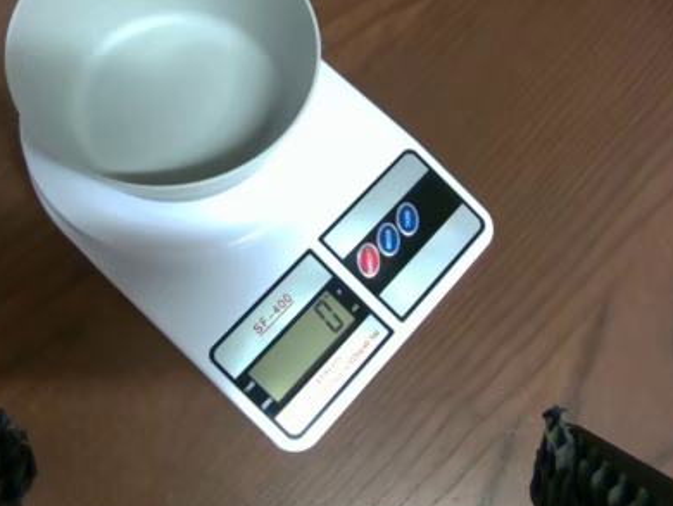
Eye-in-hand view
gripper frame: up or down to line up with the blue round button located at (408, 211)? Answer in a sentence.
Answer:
You'd move down.
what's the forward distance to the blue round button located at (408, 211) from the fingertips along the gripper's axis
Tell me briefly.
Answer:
Still 0.184 m.
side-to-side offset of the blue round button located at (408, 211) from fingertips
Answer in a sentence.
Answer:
It's 0.058 m to the right.
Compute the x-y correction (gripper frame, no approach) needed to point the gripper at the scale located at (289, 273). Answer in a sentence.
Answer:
It's 0.001 m to the right and 0.049 m down.
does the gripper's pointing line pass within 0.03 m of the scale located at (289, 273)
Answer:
nope
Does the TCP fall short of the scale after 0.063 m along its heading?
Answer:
yep
